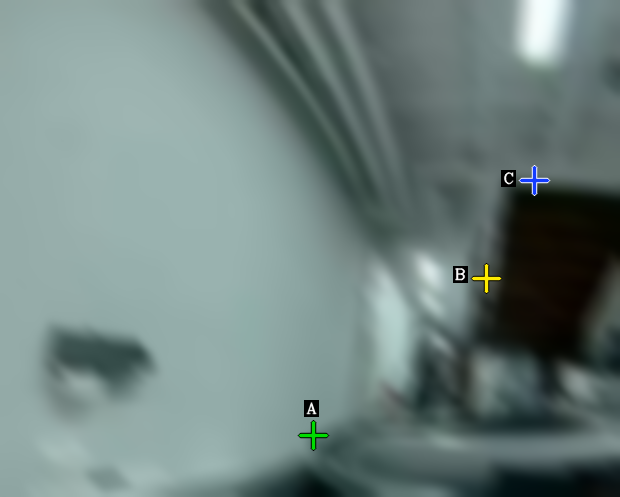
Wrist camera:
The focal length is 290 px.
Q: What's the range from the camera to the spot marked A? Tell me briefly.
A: I'd estimate 197 cm.
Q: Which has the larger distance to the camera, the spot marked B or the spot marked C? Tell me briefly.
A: the spot marked B
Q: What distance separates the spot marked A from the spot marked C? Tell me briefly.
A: I'd say 256 cm.
